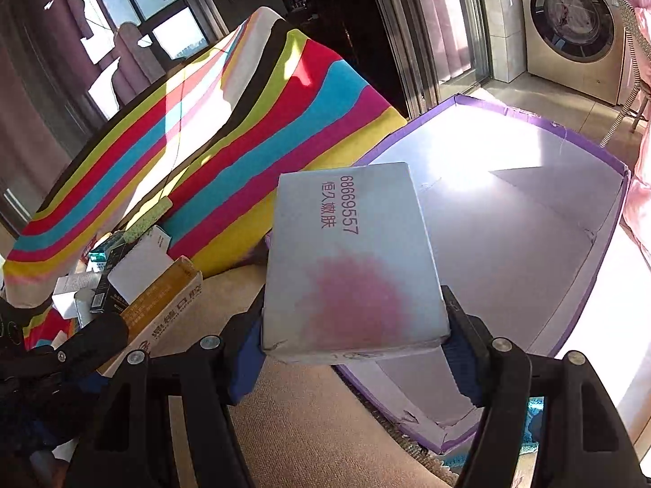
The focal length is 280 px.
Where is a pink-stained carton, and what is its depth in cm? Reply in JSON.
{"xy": [353, 259], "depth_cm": 10.9}
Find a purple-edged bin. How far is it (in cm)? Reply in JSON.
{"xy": [517, 192], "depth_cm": 32.9}
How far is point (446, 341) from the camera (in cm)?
8.8
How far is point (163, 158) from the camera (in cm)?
43.8
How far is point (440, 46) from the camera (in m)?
1.186
